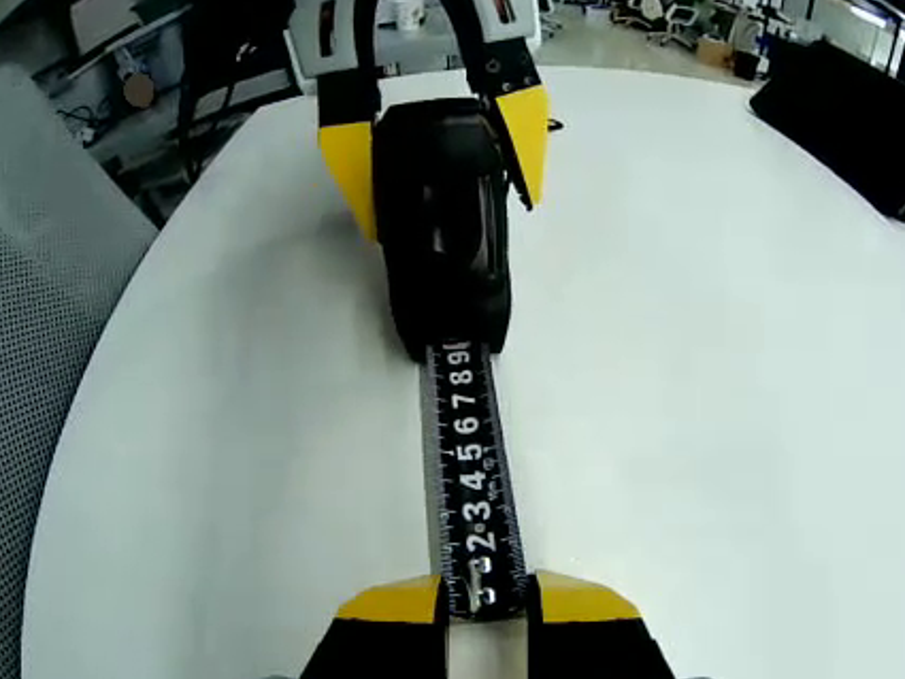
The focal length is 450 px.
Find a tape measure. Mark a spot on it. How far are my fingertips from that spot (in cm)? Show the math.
Where the fingertips would meet: pixel (489, 572), depth ≈ 12.5 cm
Tape measure: pixel (484, 575), depth ≈ 11.7 cm
Ahead = object depth - fingertip depth = 11.7 - 12.5 = -0.8 cm
Right of the fingertips ≈ -0.2 cm
Down from the fingertips ≈ -0.3 cm
Straight-line distance = √(ahead² + right² + down²) = √((-0.8)² + (-0.2)² + (-0.3)²) = 0.9 cm
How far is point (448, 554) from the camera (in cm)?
12.2
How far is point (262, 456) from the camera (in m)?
0.154
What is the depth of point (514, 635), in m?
0.114
